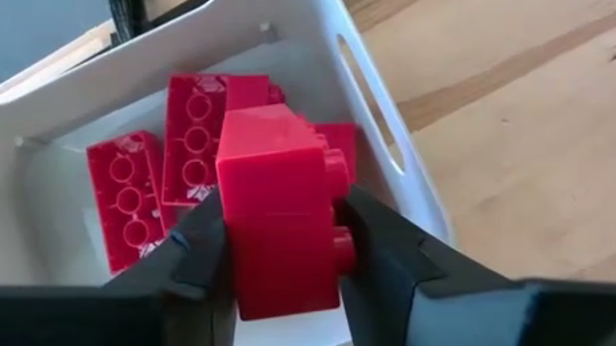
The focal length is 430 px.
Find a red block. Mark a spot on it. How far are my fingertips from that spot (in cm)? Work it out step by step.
Where the fingertips would meet: pixel (289, 204), depth ≈ 11.0 cm
Red block: pixel (279, 168), depth ≈ 7.7 cm
Ahead = object depth - fingertip depth = 7.7 - 11.0 = -3.3 cm
Right of the fingertips ≈ -0.5 cm
Down from the fingertips ≈ -1.2 cm
Total distance = √(ahead² + right² + down²) = √((-3.3)² + (-0.5)² + (-1.2)²) = 3.5 cm
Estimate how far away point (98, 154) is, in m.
0.221
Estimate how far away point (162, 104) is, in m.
0.240
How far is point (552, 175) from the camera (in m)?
0.201
